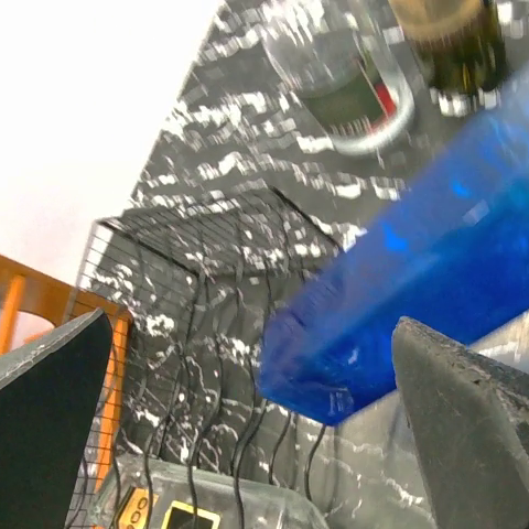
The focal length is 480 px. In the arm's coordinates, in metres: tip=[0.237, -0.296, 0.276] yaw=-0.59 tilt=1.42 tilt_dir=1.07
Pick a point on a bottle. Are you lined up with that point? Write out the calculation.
Bottle: at (330, 55)
Spot straight below the gripper: (444, 446)
Gap right in the image ~ -0.006 m
Gap up in the image ~ 0.281 m
Image right, in the arm's axes = (cos(yaw), sin(yaw)) = (cos(-0.59), sin(-0.59)) = (0.831, -0.556)
Image up, in the arm's axes = (-sin(yaw), cos(yaw)) = (0.556, 0.831)
Move = gap right * image right + gap up * image up = -0.006 * (0.831, -0.556) + 0.281 * (0.556, 0.831) = (0.151, 0.237) m
Goal = tip + move = (0.237, -0.296) + (0.151, 0.237) = (0.388, -0.059) m
Distance to move = sqrt(0.151**2 + 0.237**2) = 0.281 m
Lined up (within 0.02 m)? 0.281 >= 0.02, so no
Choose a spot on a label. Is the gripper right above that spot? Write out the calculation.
Label: at (355, 105)
Spot straight below the gripper: (444, 446)
Gap right in the image ~ -0.006 m
Gap up in the image ~ 0.279 m
Image right, in the arm's axes = (cos(yaw), sin(yaw)) = (cos(-0.59), sin(-0.59)) = (0.831, -0.556)
Image up, in the arm's axes = (-sin(yaw), cos(yaw)) = (0.556, 0.831)
Move = gap right * image right + gap up * image up = -0.006 * (0.831, -0.556) + 0.279 * (0.556, 0.831) = (0.150, 0.235) m
Goal = tip + move = (0.237, -0.296) + (0.150, 0.235) = (0.387, -0.061) m
Distance to move = sqrt(0.150**2 + 0.235**2) = 0.279 m
Lined up (within 0.02 m)? 0.279 >= 0.02, so no
